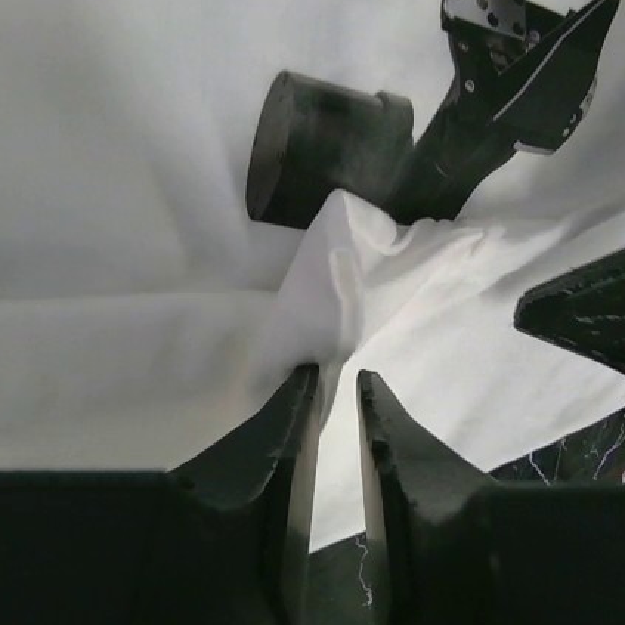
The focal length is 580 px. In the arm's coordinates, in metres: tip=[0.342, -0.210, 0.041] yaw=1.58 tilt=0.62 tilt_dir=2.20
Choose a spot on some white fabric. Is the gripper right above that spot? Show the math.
White fabric: at (84, 306)
Spot straight below the gripper: (320, 364)
Offset right in the image ≈ -0.054 m
Offset up in the image ≈ 0.024 m
Image right, in the arm's axes = (cos(yaw), sin(yaw)) = (cos(1.58), sin(1.58)) = (-0.009, 1.000)
Image up, in the arm's axes = (-sin(yaw), cos(yaw)) = (-1.000, -0.009)
Move = offset right × image right + offset up × image up = -0.054 × (-0.009, 1.000) + 0.024 × (-1.000, -0.009) = (-0.024, -0.054) m
Target = tip + move = (0.342, -0.210) + (-0.024, -0.054) = (0.318, -0.264) m
Distance to move = √((-0.024)² + (-0.054)²) = 0.059 m
Lined up (within 0.02 m)? 0.059 ≥ 0.02, so no
